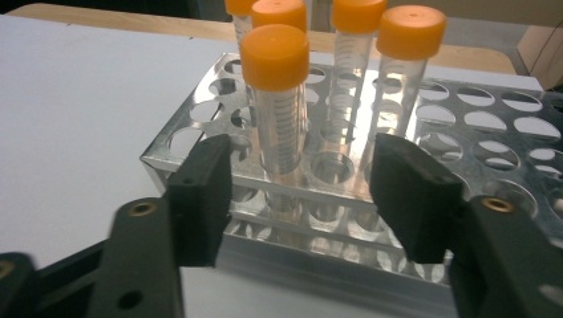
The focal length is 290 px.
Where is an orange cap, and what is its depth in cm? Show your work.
Position in the image: (413, 23)
Edges: (380, 26), (441, 38)
Apparent size = sqrt((441 - 380)^2 + (38 - 26)^2) = 62 px
Actual size: about 2.0 cm
Distance from the camera = focal length * actual size / apparent size = 290 * 2.0 / 62 = 9.4 cm
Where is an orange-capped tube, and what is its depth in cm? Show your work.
Position in the image: (290, 15)
Edges: (251, 15), (306, 15)
Apparent size = 306 - 251 = 55 px
Actual size: about 2.0 cm
Distance from the camera = focal length * actual size / apparent size = 290 * 2.0 / 55 = 10.5 cm
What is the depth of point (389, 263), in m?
0.149
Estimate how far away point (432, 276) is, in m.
0.142
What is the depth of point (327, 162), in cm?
12.7
